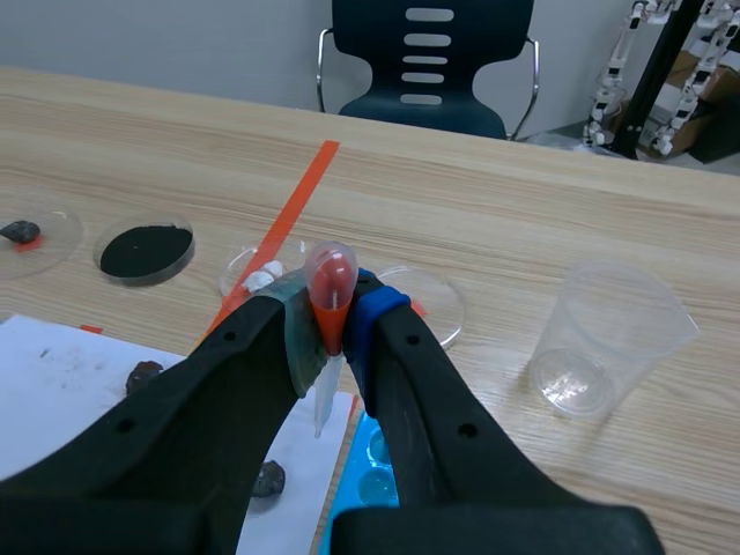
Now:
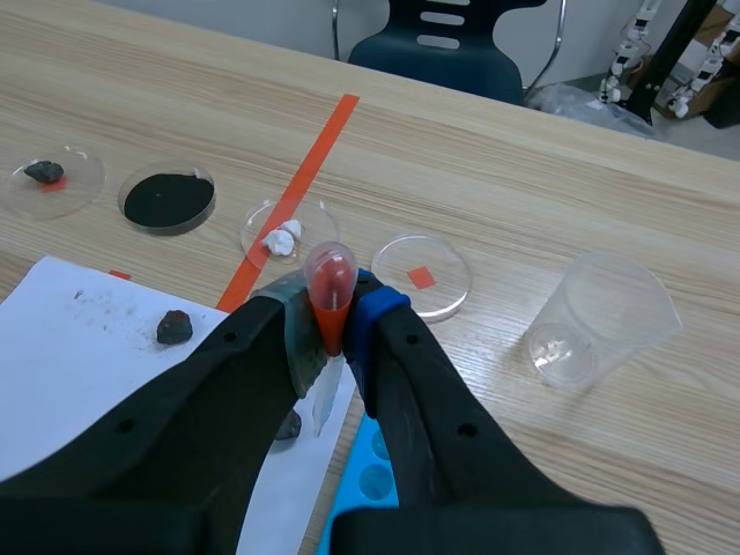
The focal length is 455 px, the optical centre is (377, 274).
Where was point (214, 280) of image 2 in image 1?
[191, 328]
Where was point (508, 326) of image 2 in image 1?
[510, 356]
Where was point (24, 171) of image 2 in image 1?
[0, 232]
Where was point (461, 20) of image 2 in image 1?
[441, 78]
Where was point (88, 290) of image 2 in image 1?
[56, 348]
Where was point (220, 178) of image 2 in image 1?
[200, 227]
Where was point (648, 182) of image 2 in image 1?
[640, 200]
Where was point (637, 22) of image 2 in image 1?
[610, 70]
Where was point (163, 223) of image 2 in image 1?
[139, 273]
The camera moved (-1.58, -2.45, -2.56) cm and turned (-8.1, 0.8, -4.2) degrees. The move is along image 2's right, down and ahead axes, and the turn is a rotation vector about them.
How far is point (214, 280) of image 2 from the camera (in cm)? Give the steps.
In image 1: (191, 328)
Lens distortion: small
Without the rotation = (191, 328) rotated by (8.1, -0.8, 4.2) degrees = (183, 250)
Parallax in x = 183 − 214 = -31 px
Pixels from centre = 183 − 377 = -194 px
Depth = (focal length × move right − pixels from centre × move ahead) ÷ parallax = (455 × (-1.58) − (-194) × (-2.56)) ÷ (-31) = (-718.9 − 496.64) ÷ (-31) = -1215.54 ÷ (-31) = 39.2 cm
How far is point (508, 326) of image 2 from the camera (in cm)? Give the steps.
In image 1: (510, 356)
Lens distortion: small
Without the rotation = (510, 356) rotated by (8.1, -0.8, 4.2) degrees = (497, 300)
Parallax in y = 300 − 326 = -26 px
Pixels from centre = 300 − 274 = 26 px
Depth = (focal length × move down − pixels from centre × move ahead) ÷ parallax = (455 × (-2.45) − 26 × (-2.56)) ÷ (-26) = (-1114.75 − (-66.56)) ÷ (-26) = -1048.19 ÷ (-26) = 40.3 cm
